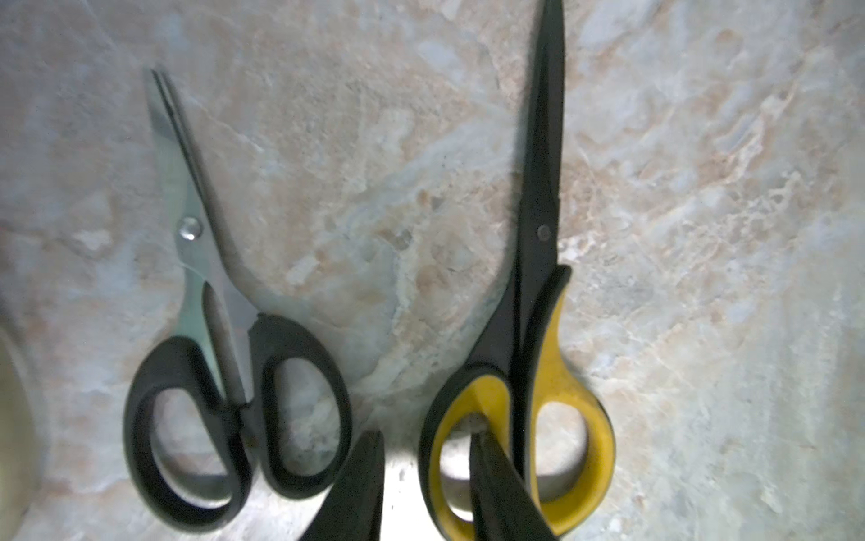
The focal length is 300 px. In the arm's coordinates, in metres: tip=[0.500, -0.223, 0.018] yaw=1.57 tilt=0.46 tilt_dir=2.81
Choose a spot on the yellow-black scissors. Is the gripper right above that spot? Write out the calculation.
Yellow-black scissors: pixel (543, 262)
Where the gripper would land: (426, 447)
Gap right in the image ≈ 0.038 m
Gap up in the image ≈ 0.054 m
Image right, in the arm's axes = (cos(yaw), sin(yaw)) = (cos(1.57), sin(1.57)) = (0.001, 1.000)
Image up, in the arm's axes = (-sin(yaw), cos(yaw)) = (-1.000, 0.001)
Move = gap right * image right + gap up * image up = 0.038 * (0.001, 1.000) + 0.054 * (-1.000, 0.001) = (-0.054, 0.038) m
New position = tip + move = (0.500, -0.223) + (-0.054, 0.038) = (0.446, -0.185) m
Distance to move = sqrt((-0.054)^2 + 0.038^2) = 0.066 m
Lined up (within 0.02 m)? 0.066 >= 0.02, so no
